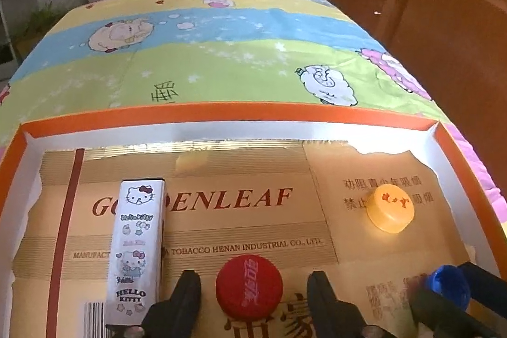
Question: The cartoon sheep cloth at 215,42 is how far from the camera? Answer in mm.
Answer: roughly 269 millimeters

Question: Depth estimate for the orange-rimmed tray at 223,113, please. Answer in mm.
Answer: roughly 162 millimeters

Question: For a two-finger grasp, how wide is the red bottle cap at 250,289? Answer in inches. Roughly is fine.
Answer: roughly 1 inch

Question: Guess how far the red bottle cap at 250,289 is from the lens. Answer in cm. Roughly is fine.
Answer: roughly 12 centimeters

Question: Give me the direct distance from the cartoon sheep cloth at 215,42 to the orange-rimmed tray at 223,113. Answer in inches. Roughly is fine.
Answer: roughly 6 inches

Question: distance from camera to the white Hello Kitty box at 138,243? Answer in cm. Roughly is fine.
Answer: roughly 12 centimeters

